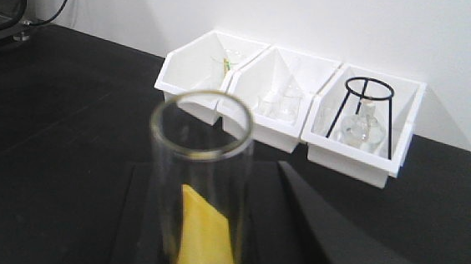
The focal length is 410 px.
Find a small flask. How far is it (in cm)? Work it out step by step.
Pixel: (362, 131)
Endpoints: (350, 115), (378, 143)
Apparent span = sqrt((378 - 350)**2 + (143 - 115)**2) = 40 px
True span ~ 7.2 cm
Depth = focal length * true span / apparent span = 410 * 7.2 / 40 = 73.8 cm
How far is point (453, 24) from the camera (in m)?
0.73
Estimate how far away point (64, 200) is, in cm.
63.6
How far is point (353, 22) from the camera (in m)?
0.82
